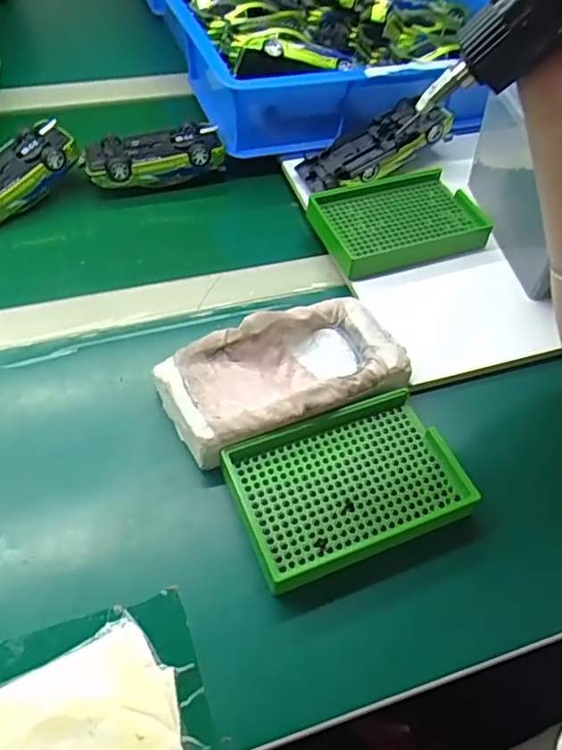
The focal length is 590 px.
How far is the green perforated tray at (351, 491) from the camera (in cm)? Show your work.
Endpoints: (243, 524), (445, 443)
Actual span ≈ 13.7 cm
Apparent span = √((445 - 243)² + (524 - 443)²) = 218 px
Distance = focal length · actual span / apparent span = 590 · 13.7 / 218 = 37.1 cm
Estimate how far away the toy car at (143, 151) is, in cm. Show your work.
Endpoints: (83, 171), (224, 147)
Actual span ≈ 13.8 cm
Apparent span = √((224 - 83)² + (171 - 147)²) = 143 px
Distance = focal length · actual span / apparent span = 590 · 13.8 / 143 = 56.9 cm
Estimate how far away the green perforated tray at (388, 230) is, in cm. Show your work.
Endpoints: (322, 243), (476, 204)
Actual span ≈ 14.0 cm
Apparent span = √((476 - 322)² + (243 - 204)²) = 159 px
Distance = focal length · actual span / apparent span = 590 · 14.0 / 159 = 51.9 cm
